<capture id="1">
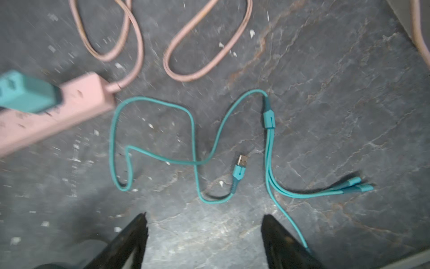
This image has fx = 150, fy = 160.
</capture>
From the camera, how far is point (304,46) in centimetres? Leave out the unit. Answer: 21.3
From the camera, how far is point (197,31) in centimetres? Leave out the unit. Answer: 22.6
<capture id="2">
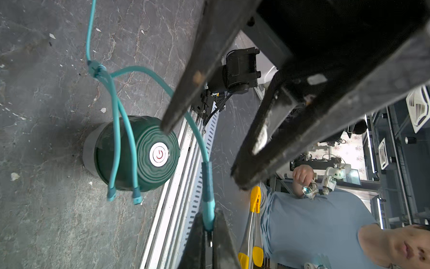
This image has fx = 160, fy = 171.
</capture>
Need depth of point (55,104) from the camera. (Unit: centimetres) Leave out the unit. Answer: 18.9
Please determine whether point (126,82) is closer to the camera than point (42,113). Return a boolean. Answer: False
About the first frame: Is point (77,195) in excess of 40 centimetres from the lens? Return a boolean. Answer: False
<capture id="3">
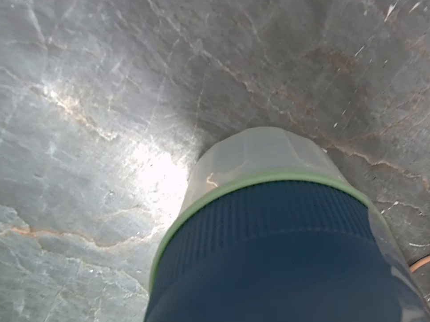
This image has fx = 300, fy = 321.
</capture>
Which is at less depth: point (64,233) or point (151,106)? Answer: point (151,106)
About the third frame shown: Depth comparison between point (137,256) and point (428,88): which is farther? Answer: point (137,256)
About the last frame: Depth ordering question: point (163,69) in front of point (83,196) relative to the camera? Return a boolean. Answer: True
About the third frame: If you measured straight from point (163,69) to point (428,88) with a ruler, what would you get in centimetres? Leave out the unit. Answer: 13.0
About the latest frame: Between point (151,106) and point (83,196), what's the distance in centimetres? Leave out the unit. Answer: 5.6
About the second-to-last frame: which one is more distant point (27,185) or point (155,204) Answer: point (155,204)
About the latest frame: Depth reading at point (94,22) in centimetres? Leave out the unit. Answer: 13.4
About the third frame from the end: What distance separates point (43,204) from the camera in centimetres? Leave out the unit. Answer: 22.1
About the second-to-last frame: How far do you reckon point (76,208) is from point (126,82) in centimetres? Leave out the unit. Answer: 18.5
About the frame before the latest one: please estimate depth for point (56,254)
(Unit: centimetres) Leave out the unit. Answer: 18.8
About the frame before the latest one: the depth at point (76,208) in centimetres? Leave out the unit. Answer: 20.4
